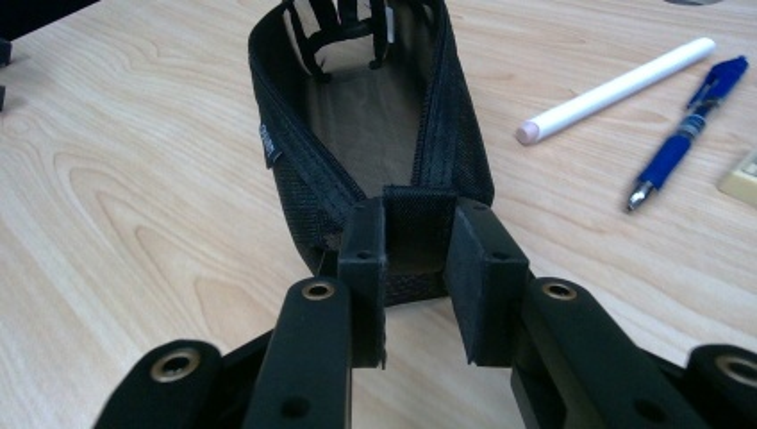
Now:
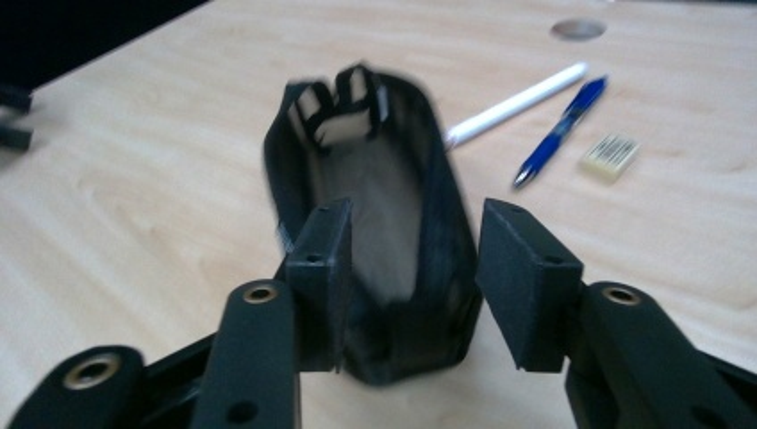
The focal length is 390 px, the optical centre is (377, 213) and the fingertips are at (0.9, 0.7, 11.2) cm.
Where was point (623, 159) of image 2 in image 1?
out of view
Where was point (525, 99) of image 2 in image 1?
[632, 82]
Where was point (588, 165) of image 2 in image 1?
[737, 184]
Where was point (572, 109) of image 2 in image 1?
[701, 101]
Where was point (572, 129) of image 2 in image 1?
[703, 129]
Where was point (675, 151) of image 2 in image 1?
out of view
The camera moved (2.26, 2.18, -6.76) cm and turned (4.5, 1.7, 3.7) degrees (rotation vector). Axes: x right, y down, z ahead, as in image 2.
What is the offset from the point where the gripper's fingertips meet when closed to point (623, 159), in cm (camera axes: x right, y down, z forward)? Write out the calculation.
Same point in image 1: out of view, so can't triangulate
Depth by eye ≈ 24.2 cm
Right of the camera = (x - centre x) * depth / focal length = (623 - 377) * 24.2 / 390 = 15.3 cm
Down from the camera = (y - centre y) * depth / focal length = (159 - 213) * 24.2 / 390 = -3.4 cm
From the fingertips = (right, down, depth) - fingertips = (15.3, -3.4, 24.2) - (0.9, 0.7, 11.2) = (14.4, -4.1, 13.0) cm
Between the fingers? no
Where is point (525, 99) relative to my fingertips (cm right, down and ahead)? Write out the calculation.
Same point in image 1: (632, 82)
Lens distortion: small
Corrected for the turn = (632, 82) rotated by (-4.5, -1.7, -3.7) degrees = (602, 102)
Parallax in x = 602 - 525 = 77 px
Pixels from centre = 602 - 377 = 225 px
Depth = (focal length * move right - pixels from centre * move ahead) / parallax = (390 * 2.26 - 225 * (-6.76)) / 77 = (881.4 - (-1521)) / 77 = 2402.4 / 77 = 31.2 cm
Right of the camera = (x - centre x) * depth / focal length = (525 - 377) * 31.2 / 390 = 11.8 cm
Down from the camera = (y - centre y) * depth / focal length = (99 - 213) * 31.2 / 390 = -9.1 cm
From the fingertips = (right, down, depth) - fingertips = (11.8, -9.1, 31.2) - (0.9, 0.7, 11.2) = (10.9, -9.8, 20.0) cm
Between the fingers? no
